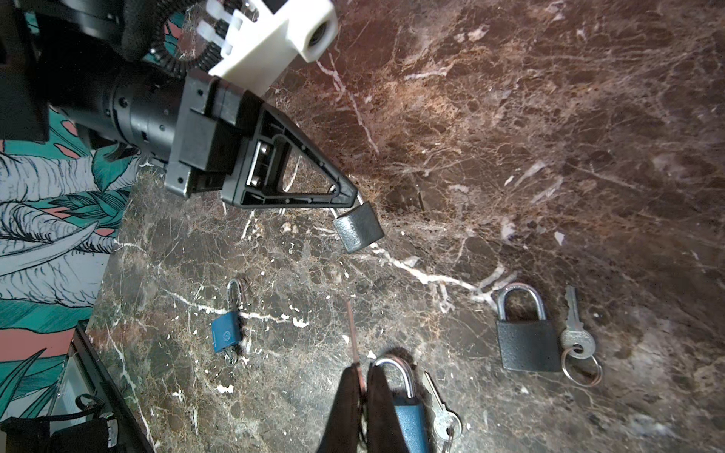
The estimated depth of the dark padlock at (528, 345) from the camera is 15.8 centimetres.
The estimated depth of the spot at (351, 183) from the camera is 18.0 centimetres.
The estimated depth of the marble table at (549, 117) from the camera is 18.4 centimetres.
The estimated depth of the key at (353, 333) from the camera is 22.9 centimetres.
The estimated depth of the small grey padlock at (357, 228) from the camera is 18.7 centimetres.
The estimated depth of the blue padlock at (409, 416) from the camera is 18.2 centimetres.
